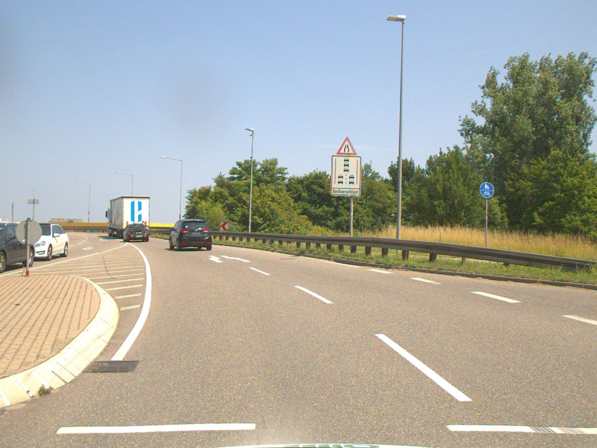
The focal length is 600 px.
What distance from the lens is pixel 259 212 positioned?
56857mm

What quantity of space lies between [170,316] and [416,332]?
392cm

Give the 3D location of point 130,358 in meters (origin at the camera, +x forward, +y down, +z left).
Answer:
(6.79, 1.44, 1.89)

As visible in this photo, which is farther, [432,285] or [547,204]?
[547,204]

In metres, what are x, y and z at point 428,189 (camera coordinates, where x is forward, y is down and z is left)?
(70.39, -3.83, -15.16)

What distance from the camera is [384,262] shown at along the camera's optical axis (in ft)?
60.1

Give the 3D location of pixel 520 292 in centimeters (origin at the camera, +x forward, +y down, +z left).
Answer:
(1199, 131, -442)

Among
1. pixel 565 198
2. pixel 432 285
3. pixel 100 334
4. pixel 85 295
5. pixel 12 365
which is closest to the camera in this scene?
pixel 12 365

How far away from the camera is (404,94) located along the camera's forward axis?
21769 mm

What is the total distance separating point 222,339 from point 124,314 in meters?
2.73

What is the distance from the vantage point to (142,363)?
6.47 m

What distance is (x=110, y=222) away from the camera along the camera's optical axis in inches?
2788

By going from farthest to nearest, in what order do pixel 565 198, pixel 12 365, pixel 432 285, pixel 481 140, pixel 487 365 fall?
pixel 481 140 → pixel 565 198 → pixel 432 285 → pixel 487 365 → pixel 12 365

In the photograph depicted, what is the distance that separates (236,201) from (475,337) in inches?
2275

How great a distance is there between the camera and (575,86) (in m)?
74.7

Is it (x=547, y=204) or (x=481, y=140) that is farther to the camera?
(x=481, y=140)

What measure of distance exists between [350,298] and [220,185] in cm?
5816

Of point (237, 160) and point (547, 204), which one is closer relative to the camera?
point (547, 204)

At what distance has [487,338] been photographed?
25.2 ft

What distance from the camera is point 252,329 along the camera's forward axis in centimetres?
827

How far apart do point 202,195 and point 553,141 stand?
137 feet

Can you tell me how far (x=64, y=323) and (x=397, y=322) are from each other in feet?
15.2

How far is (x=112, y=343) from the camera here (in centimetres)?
752
